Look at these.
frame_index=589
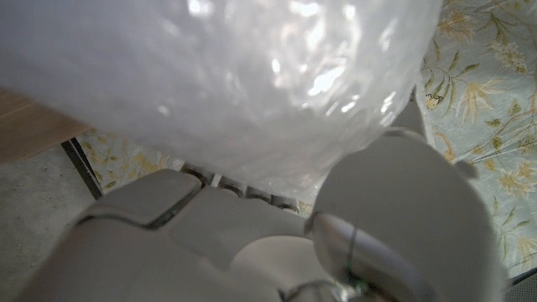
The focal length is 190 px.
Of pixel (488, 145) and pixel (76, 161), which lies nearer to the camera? Pixel (488, 145)
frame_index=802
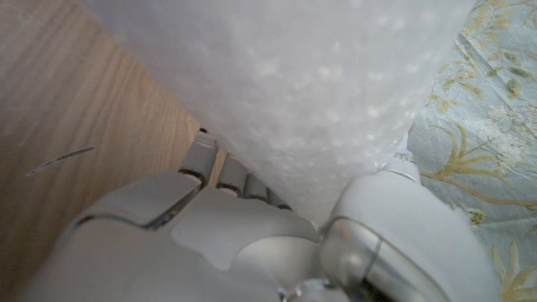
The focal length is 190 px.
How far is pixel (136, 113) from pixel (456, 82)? About 24.7 in
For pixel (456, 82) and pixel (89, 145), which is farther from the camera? Pixel (456, 82)
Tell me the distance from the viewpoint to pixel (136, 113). About 7.2 in
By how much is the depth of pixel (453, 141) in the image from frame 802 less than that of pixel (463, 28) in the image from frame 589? 3.4 in
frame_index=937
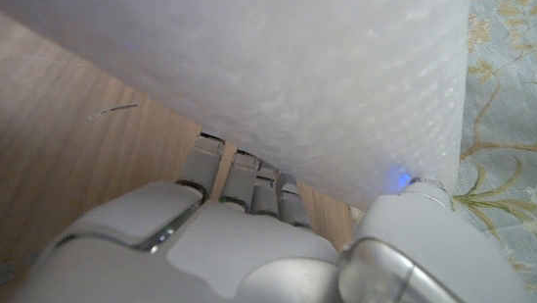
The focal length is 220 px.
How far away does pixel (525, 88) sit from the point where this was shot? About 13.4 in
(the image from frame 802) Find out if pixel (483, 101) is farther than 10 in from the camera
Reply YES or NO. YES
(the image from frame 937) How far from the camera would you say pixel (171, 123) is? About 8.3 in
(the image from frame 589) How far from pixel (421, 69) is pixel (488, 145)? About 10.3 in
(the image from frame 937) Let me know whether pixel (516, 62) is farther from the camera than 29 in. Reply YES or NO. NO
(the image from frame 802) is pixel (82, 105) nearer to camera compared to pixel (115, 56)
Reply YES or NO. YES
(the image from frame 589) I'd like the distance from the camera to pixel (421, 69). About 18.7 in
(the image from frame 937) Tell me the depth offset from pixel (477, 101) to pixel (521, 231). About -3.2 in
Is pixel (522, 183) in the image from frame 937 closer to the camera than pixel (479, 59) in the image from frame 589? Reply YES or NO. YES
